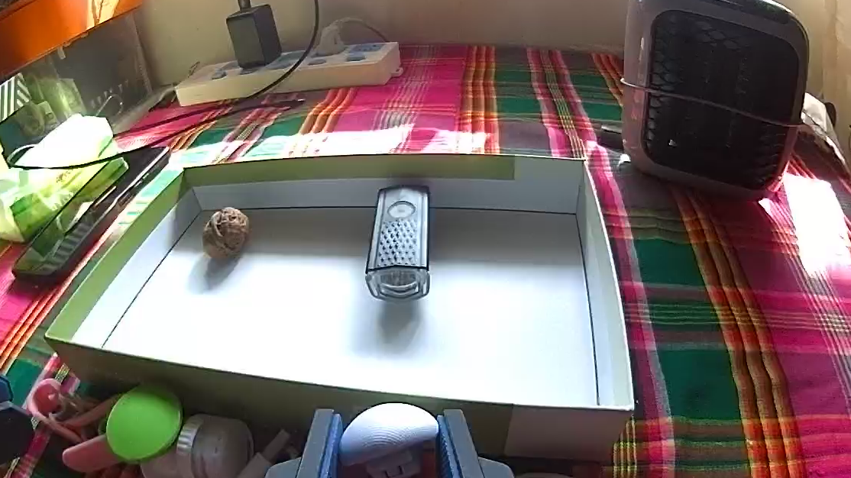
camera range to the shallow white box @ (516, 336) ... 7 in.
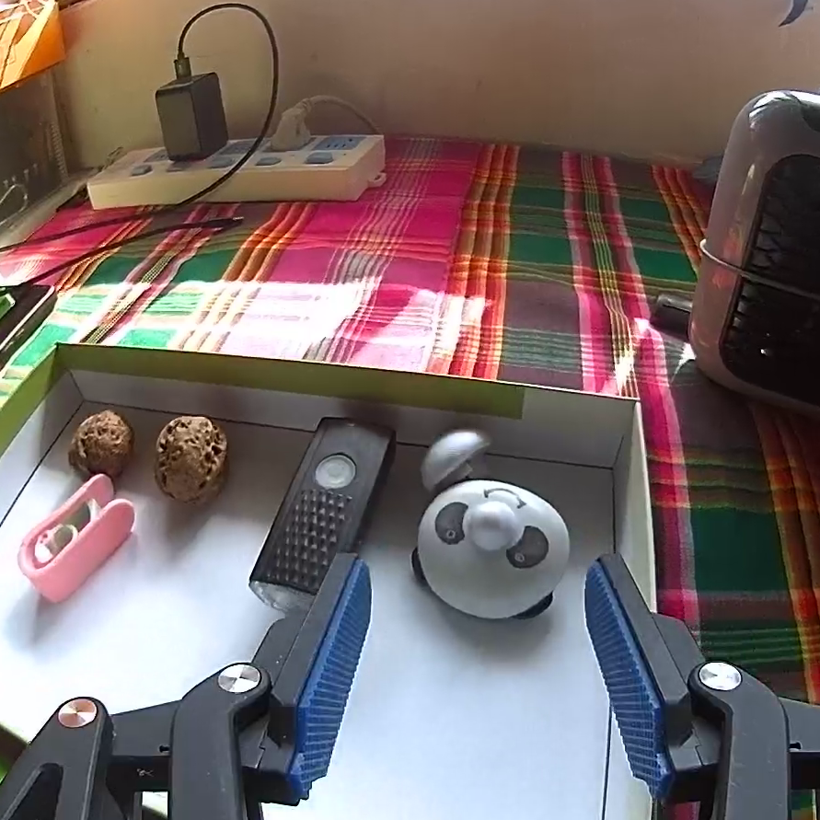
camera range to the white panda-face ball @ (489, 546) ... 6 in.
